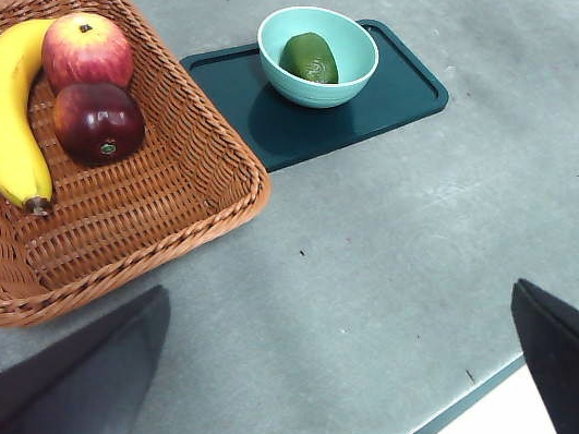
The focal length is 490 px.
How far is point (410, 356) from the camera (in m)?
0.370
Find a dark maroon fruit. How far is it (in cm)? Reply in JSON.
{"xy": [96, 121], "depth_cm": 36.6}
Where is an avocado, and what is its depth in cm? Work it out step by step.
Pixel: (311, 59)
Edges: (283, 47), (335, 65)
Size in pixels = √((335 - 283)² + (65 - 47)²) = 55 px
Actual size ≈ 5.7 cm
Depth = focal length · actual size / size in pixels = 490 · 5.7 / 55 = 50.8 cm
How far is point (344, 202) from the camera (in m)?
0.445
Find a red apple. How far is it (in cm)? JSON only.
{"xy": [87, 50], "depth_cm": 39.0}
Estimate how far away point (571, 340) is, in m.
0.094
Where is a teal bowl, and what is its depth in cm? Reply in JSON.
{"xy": [315, 97], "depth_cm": 46.5}
